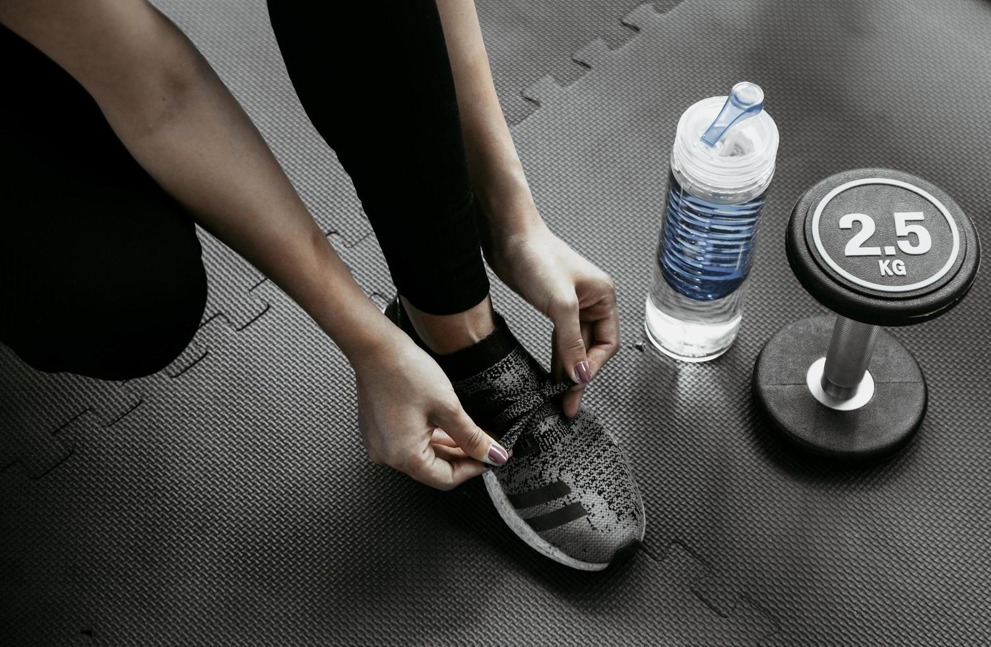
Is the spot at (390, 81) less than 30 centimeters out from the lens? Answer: no
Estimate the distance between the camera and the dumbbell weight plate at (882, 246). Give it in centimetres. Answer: 92.3
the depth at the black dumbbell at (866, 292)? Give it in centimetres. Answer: 90.3
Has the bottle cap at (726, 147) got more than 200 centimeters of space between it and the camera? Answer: no
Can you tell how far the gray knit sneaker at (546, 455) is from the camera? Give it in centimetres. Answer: 97.2
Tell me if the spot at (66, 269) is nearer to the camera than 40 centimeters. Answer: no
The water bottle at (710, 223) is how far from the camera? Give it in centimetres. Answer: 98.8
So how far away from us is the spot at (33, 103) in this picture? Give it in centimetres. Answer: 84.4
